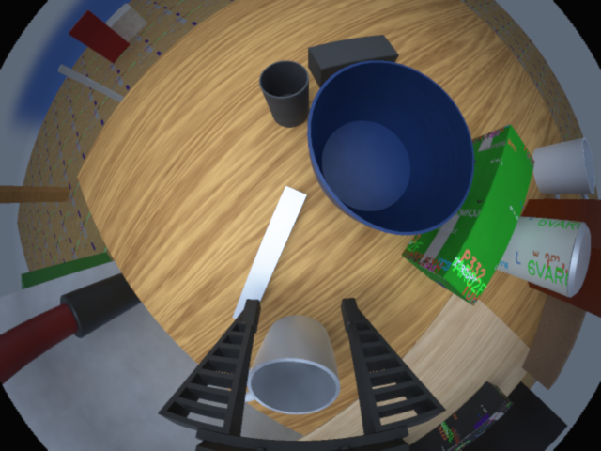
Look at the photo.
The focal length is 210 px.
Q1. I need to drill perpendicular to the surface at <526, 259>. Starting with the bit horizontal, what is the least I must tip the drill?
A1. 0 deg

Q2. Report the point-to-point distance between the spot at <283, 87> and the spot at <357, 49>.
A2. 7.7 centimeters

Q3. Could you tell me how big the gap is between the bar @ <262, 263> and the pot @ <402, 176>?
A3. 1.7 centimeters

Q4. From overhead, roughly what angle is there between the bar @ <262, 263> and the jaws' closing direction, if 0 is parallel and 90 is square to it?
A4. 66 deg

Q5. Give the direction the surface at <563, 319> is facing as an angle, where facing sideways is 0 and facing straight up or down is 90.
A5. 0 deg

